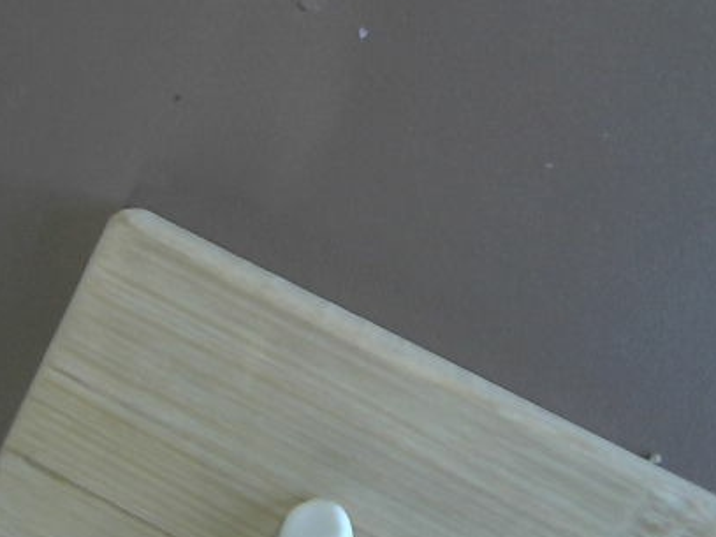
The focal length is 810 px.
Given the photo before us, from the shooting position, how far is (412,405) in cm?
18.9

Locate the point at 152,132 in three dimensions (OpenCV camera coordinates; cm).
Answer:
(-5.2, -3.4, 20.3)

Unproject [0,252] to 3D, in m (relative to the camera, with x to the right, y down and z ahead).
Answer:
(-0.093, -0.004, 0.209)

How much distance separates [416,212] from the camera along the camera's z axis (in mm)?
201

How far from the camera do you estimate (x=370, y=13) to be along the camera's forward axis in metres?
0.197

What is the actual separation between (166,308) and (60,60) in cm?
7.1

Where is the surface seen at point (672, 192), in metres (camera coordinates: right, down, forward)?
(0.075, -0.018, 0.197)

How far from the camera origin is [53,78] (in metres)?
0.204

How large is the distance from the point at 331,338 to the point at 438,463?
37 millimetres

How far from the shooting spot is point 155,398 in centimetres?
19.2

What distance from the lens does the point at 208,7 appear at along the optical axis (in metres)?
0.199

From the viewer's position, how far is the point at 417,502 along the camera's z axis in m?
0.190

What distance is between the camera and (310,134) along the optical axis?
0.659ft

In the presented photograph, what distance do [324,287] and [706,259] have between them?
9.2cm

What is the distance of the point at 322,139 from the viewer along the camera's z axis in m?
0.201

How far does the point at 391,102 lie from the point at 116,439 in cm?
10.4

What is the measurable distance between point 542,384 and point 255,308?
0.073 metres
